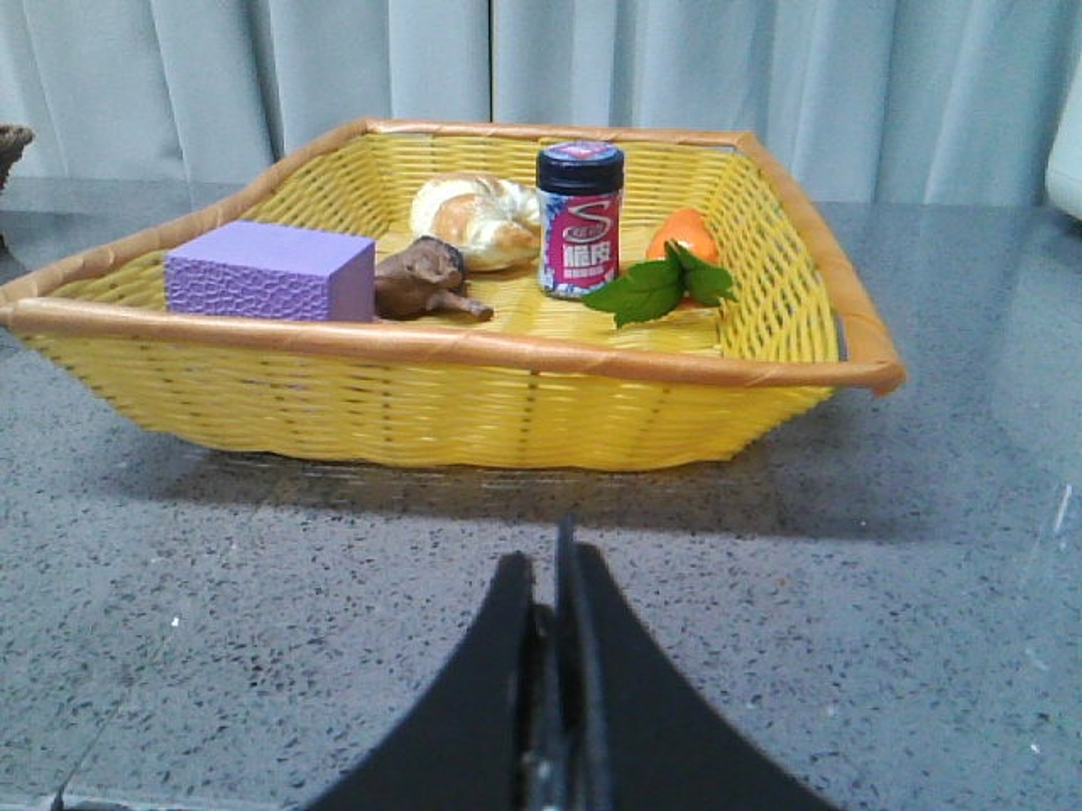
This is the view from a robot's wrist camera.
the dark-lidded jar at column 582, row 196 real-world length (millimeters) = 84
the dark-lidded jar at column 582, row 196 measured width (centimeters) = 4.3
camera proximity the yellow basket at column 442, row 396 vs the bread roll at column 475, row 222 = yellow basket
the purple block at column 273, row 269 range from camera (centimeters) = 29.7
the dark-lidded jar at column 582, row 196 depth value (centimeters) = 44.1
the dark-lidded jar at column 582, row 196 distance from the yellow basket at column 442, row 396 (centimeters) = 21.4
